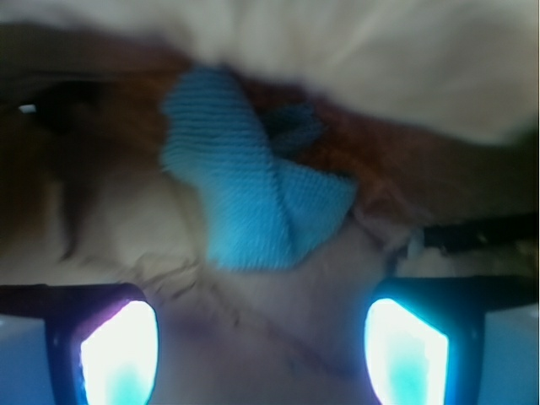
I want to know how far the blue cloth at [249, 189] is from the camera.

The blue cloth at [249, 189] sits 8.1 cm from the camera.

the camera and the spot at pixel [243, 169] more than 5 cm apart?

yes

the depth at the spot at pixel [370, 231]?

The depth of the spot at pixel [370, 231] is 10.6 cm.

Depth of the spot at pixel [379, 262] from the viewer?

From the lens, the spot at pixel [379, 262] is about 10.5 cm away.

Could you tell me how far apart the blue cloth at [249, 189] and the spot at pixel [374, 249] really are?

The real-world distance between the blue cloth at [249, 189] and the spot at pixel [374, 249] is approximately 5.8 cm.

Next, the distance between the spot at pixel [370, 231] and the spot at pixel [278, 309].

The estimated distance from the spot at pixel [278, 309] to the spot at pixel [370, 231] is 4.6 cm.

